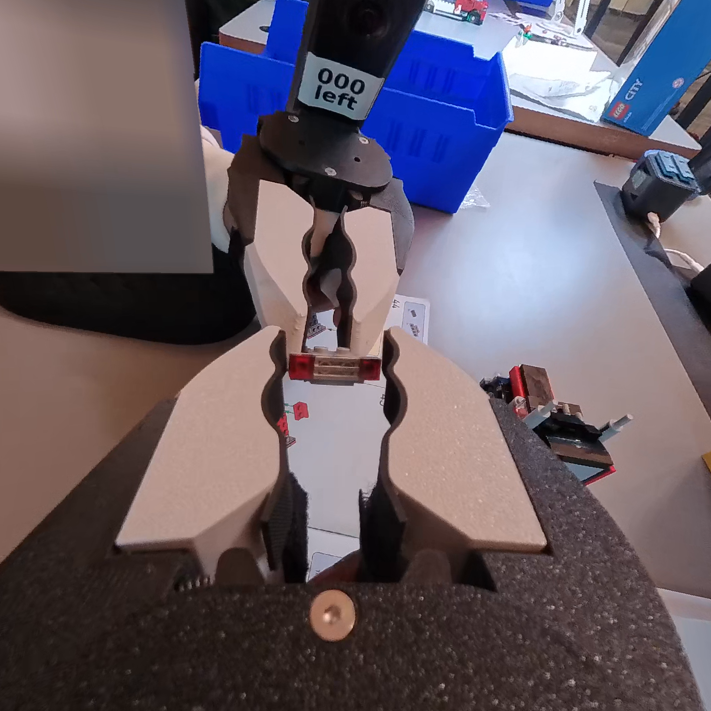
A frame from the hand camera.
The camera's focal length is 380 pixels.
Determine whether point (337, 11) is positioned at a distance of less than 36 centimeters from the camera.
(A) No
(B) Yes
B
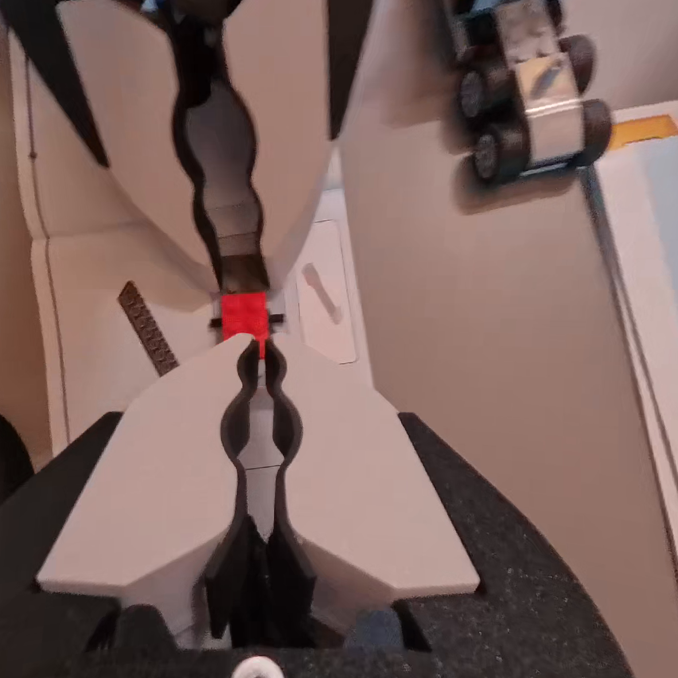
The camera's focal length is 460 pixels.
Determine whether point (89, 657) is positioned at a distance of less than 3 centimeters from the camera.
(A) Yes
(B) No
B
